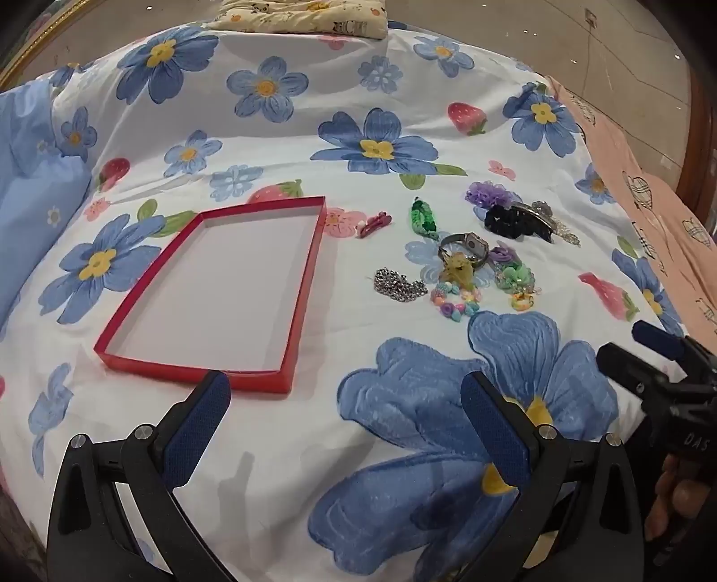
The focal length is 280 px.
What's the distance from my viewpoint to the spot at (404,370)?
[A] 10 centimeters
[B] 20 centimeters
[B] 20 centimeters
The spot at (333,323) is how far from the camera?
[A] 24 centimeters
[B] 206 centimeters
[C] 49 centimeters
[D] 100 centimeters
[A] 24 centimeters
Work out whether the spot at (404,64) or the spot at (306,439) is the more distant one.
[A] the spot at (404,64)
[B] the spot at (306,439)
[A] the spot at (404,64)
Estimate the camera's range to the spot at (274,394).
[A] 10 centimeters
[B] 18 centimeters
[B] 18 centimeters
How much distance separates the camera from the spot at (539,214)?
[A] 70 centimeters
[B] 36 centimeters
[B] 36 centimeters
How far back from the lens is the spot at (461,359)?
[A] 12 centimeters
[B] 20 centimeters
[B] 20 centimeters
